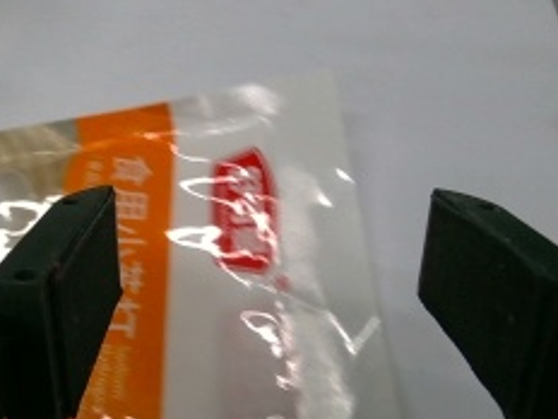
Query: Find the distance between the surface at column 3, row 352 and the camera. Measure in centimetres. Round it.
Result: 7
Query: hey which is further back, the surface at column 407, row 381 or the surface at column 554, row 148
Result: surface at column 554, row 148
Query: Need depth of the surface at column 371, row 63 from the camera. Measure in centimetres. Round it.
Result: 23
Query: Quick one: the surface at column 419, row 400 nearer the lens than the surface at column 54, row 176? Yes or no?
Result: Yes
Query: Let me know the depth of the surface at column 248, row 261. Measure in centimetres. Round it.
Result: 17
